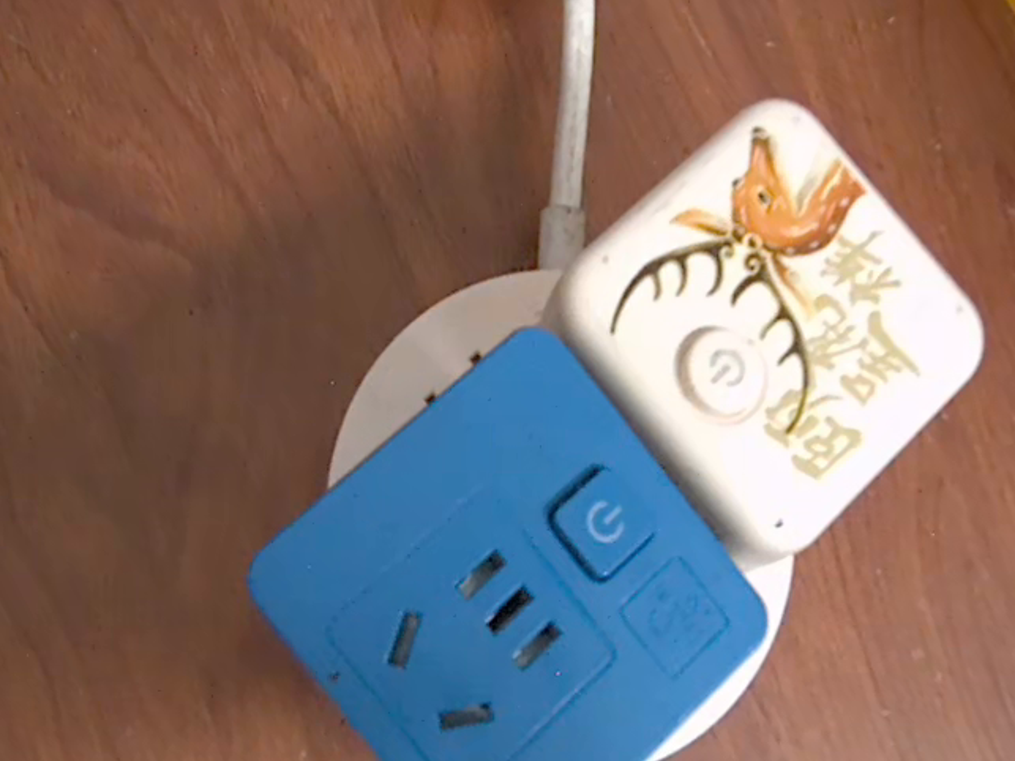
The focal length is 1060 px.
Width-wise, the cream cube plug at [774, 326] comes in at 0.057 m.
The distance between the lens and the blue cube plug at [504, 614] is 0.158 m.
